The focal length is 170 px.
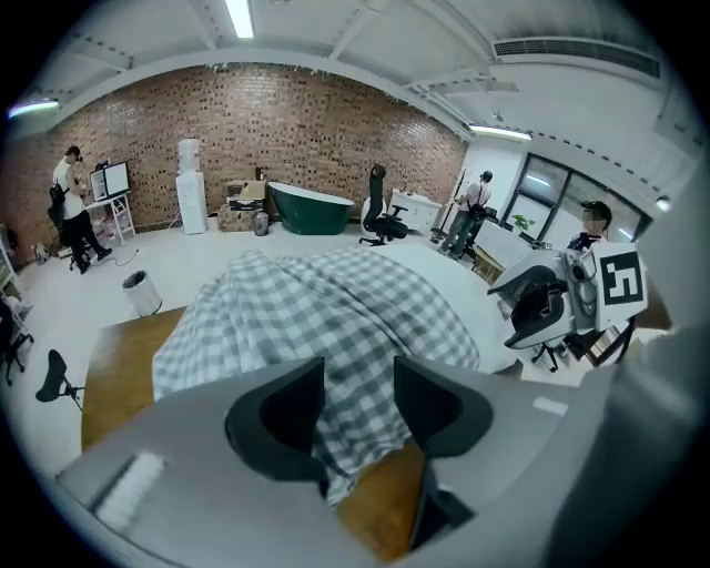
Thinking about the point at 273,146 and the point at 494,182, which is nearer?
the point at 273,146

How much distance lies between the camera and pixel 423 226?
3.769 m

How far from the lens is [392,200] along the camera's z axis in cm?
336.0

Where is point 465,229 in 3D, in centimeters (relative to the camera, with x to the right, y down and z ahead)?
(199.7, -91.8, 285.8)

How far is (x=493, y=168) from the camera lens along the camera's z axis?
3183mm

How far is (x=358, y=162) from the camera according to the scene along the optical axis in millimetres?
2677

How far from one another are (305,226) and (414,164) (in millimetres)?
2725

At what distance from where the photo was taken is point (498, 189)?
126.95 inches

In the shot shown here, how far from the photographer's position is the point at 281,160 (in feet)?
6.993

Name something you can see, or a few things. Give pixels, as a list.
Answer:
- checked pillowcase (322, 310)

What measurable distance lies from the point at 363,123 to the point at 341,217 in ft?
5.768

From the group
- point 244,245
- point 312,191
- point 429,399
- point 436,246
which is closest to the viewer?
point 429,399

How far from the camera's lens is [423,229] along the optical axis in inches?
150.38

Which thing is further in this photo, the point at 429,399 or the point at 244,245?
the point at 244,245

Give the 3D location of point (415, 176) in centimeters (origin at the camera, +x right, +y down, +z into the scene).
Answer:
(122.5, -225.2, 336.3)

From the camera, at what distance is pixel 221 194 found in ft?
6.497

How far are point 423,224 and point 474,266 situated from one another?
152.2 cm

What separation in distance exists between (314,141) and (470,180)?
3.987 meters
